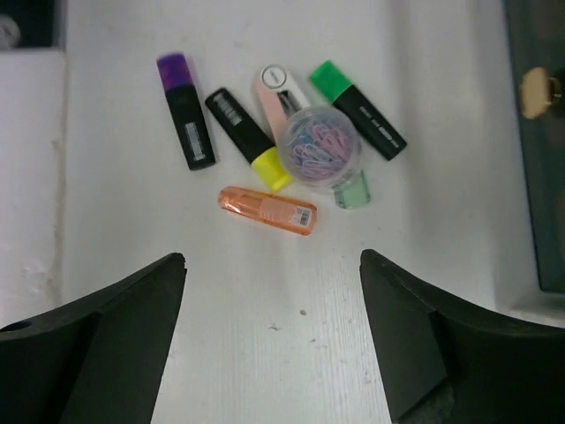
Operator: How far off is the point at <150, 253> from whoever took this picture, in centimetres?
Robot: 29.6 centimetres
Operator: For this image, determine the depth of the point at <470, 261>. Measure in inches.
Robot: 11.9 inches
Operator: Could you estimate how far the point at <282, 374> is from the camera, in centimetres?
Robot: 28.7 centimetres
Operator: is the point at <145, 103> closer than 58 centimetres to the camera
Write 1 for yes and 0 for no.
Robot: 1
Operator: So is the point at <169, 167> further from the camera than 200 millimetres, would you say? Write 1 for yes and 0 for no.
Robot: 1
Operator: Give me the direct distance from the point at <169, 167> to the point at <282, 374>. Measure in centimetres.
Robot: 20.1 centimetres
